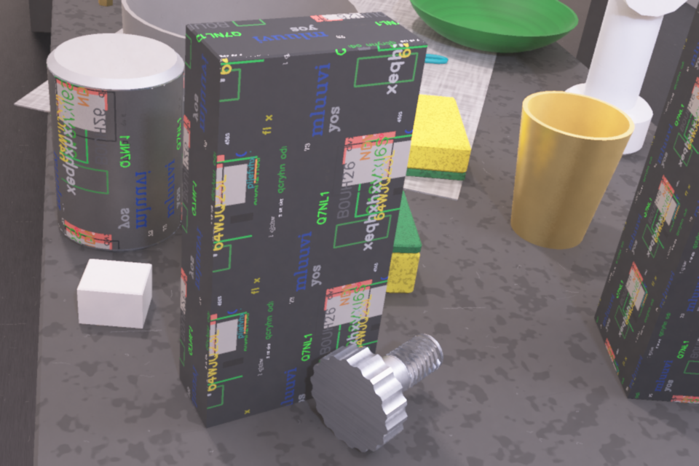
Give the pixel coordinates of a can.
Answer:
(117, 140)

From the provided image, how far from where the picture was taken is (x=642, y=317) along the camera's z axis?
456mm

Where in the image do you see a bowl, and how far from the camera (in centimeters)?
(498, 21), 95.5 centimeters

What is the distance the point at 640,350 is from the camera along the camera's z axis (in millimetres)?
455

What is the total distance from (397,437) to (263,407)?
6.6cm

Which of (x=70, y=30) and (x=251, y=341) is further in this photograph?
(x=70, y=30)

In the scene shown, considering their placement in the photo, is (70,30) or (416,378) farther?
(70,30)

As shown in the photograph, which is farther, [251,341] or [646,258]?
[646,258]

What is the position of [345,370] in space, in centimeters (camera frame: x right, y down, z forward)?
(-0.2, 6.1, 39.8)

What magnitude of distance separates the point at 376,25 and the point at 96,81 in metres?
0.174

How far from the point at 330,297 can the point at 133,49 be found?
0.652ft

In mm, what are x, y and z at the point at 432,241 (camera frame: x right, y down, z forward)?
(53, 5, 576)

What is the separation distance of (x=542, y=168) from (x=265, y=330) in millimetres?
237

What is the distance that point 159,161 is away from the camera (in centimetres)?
50.3

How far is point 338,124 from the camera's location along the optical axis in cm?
35.8

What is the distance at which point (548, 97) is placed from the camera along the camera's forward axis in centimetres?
58.6

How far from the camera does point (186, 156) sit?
372 mm

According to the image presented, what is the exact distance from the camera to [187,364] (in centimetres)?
42.4

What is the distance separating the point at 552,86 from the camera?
83.0cm
